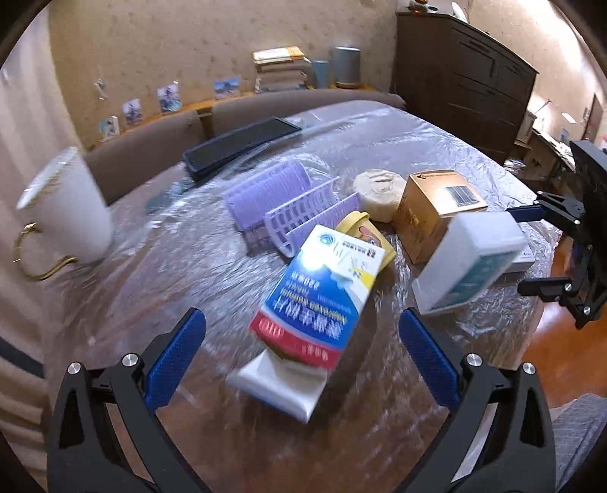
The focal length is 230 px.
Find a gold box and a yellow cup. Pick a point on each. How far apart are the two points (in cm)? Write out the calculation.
Gold box: at (435, 195), depth ~ 13.6 cm
Yellow cup: at (357, 225), depth ~ 15.5 cm
Gap in the image plane ~ 5.6 cm
Depth gap = 15.5 - 13.6 = 1.9 cm
Distance = sqrt(gap in the image plane**2 + depth gap**2) = sqrt(5.6**2 + 1.9**2) = 5.9 cm
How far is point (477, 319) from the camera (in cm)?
13.4
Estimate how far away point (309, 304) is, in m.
0.11
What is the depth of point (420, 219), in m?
0.15
